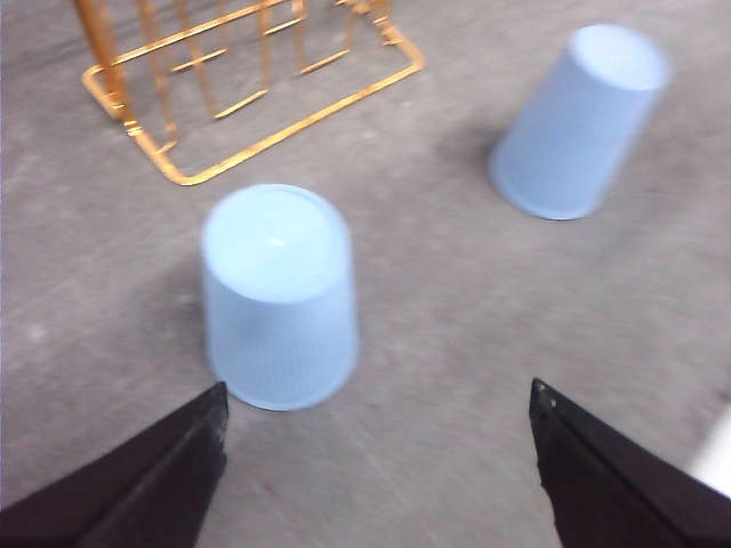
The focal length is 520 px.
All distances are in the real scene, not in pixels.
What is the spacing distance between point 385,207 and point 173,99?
0.575 feet

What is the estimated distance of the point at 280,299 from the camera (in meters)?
0.20

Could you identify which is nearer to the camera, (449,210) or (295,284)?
(295,284)

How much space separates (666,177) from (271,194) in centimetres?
34.1

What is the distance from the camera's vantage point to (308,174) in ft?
1.21

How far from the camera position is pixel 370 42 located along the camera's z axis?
44.4 cm

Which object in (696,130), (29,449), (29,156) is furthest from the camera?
(696,130)

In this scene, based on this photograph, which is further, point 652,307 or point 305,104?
point 305,104

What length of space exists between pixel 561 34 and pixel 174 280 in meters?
0.41

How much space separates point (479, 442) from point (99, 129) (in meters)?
0.32

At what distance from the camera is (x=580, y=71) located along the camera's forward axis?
0.30 metres

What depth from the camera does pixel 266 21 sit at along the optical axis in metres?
0.44

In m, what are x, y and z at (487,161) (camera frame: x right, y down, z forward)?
(0.082, -0.086, 0.399)

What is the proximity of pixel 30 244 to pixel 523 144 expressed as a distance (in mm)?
319

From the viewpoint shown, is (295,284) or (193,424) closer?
(193,424)

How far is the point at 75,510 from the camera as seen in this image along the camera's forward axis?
7.5cm

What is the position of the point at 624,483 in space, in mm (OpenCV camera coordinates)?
(39, 34, 84)

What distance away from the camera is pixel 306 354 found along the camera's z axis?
0.24 meters

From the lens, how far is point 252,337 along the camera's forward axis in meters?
0.22

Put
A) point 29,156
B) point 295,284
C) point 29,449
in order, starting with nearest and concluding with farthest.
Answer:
point 295,284
point 29,449
point 29,156

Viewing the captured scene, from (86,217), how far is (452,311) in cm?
23.8

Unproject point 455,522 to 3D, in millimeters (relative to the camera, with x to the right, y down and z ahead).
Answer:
(39, 130, 272)

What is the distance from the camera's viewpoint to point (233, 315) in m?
0.21
